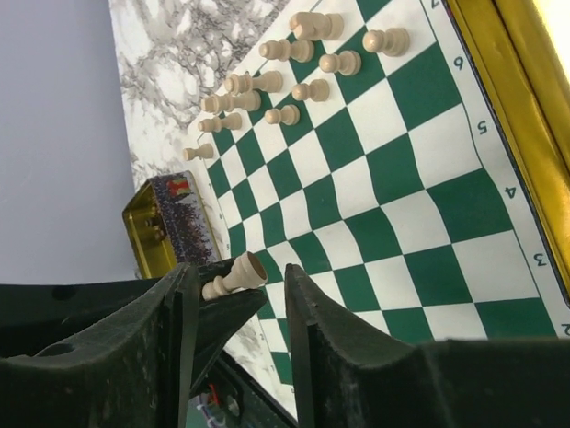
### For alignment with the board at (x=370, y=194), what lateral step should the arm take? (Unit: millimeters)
right: 86 millimeters

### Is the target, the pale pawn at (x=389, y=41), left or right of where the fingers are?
right

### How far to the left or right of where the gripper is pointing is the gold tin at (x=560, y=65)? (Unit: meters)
right: 0.140 meters

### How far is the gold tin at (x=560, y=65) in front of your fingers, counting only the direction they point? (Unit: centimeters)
8.1 centimeters

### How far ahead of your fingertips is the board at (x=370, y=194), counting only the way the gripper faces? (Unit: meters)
0.111 meters

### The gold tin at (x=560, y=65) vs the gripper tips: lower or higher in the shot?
higher

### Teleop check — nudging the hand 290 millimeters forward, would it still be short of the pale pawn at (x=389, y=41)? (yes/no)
no

